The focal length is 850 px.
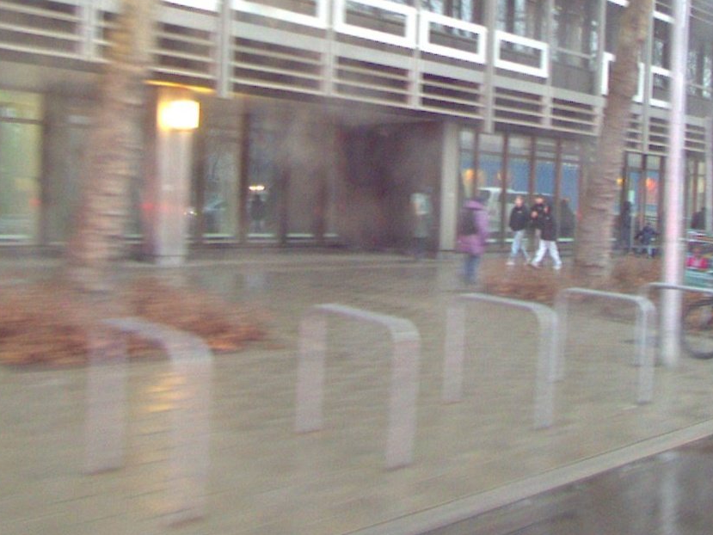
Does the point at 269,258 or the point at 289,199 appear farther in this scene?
the point at 289,199

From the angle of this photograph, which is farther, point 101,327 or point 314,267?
point 314,267

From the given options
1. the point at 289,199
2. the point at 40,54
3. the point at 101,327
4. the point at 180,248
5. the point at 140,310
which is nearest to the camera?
the point at 101,327

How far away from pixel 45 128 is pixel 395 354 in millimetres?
11106

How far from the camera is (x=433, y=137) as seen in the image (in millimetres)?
20526

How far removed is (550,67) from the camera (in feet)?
69.8

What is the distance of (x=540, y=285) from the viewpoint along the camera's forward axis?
1415 cm

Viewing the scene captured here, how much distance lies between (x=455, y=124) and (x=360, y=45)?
4500 mm

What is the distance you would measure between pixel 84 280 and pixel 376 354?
10.2 feet

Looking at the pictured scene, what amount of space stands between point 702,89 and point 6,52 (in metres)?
24.6

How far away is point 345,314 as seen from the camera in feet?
35.7

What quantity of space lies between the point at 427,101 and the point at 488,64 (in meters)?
2.18

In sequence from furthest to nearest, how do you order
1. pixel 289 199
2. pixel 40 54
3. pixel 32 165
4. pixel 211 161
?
pixel 289 199 > pixel 211 161 > pixel 32 165 > pixel 40 54

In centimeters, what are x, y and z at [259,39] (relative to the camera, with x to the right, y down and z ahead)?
(-188, -422, 1618)

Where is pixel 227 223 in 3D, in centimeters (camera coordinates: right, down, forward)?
(-312, -104, 2042)

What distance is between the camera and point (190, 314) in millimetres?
8584

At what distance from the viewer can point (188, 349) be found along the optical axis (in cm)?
820

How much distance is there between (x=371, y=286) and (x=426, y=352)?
529cm

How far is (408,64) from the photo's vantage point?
58.3 ft

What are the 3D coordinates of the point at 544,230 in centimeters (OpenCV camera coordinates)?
(434, -86, 1999)

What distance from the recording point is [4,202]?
18.1 metres

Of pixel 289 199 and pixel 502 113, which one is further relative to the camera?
pixel 289 199

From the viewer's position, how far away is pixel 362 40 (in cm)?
1817
